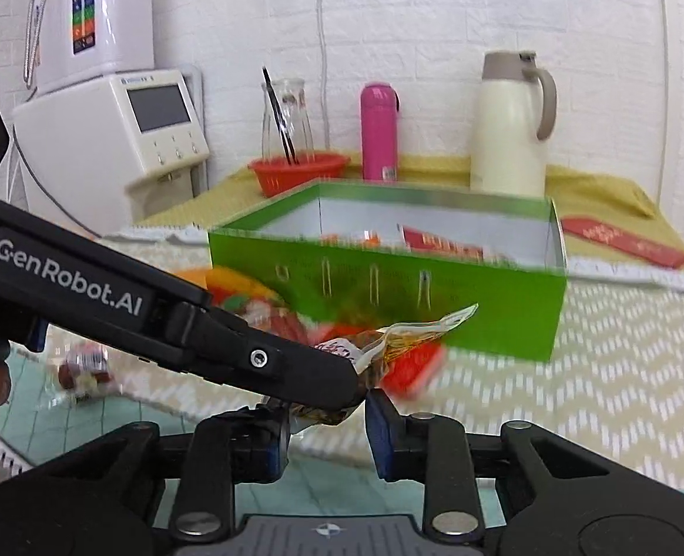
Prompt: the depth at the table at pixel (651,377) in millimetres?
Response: Approx. 245 millimeters

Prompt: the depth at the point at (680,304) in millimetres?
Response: Approx. 335 millimeters

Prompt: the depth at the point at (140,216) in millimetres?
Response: Approx. 814 millimeters

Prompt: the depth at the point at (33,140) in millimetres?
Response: Approx. 795 millimeters

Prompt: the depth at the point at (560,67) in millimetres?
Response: Approx. 647 millimeters

